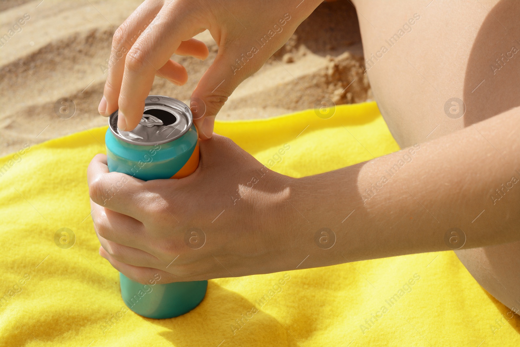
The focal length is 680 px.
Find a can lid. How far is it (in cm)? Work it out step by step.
Pixel: (156, 122)
Opposite edges: (113, 133), (191, 113)
Apparent span = sqrt((191 - 113)^2 + (133 - 113)^2) = 81 px
Actual span ≈ 5.2 cm
Distance from the camera = focal length * actual span / apparent span = 680 * 5.2 / 81 = 43.7 cm
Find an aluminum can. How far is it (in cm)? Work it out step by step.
Pixel: (155, 162)
Opposite edges: (153, 95), (161, 317)
Apparent span = sqrt((161 - 153)^2 + (317 - 95)^2) = 222 px
Actual span ≈ 14.1 cm
Distance from the camera = focal length * actual span / apparent span = 680 * 14.1 / 222 = 43.2 cm
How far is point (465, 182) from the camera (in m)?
0.388
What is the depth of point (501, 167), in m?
0.380
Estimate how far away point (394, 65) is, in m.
0.574
